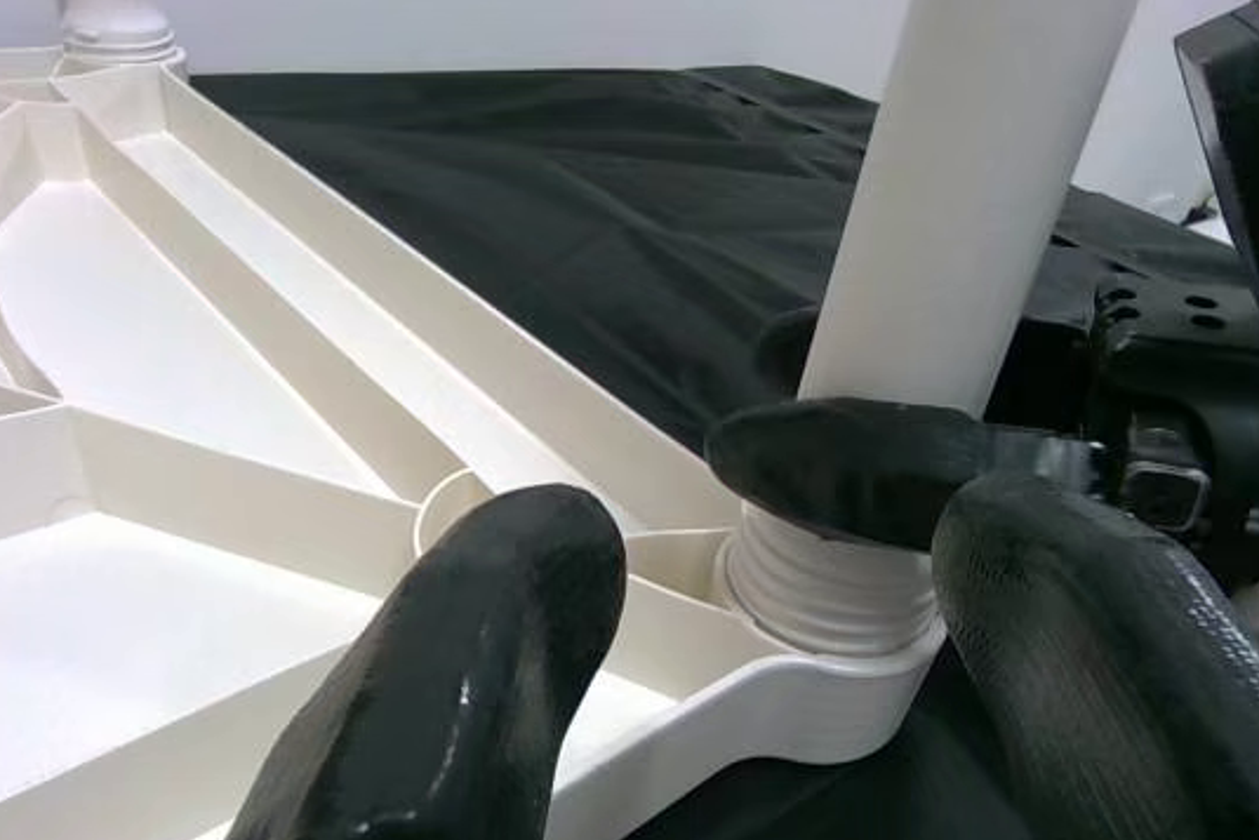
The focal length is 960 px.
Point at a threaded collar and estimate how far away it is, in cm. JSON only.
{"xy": [827, 589], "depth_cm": 17.7}
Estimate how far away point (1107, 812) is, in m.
0.07
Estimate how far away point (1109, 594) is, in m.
0.07
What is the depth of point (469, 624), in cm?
6.8
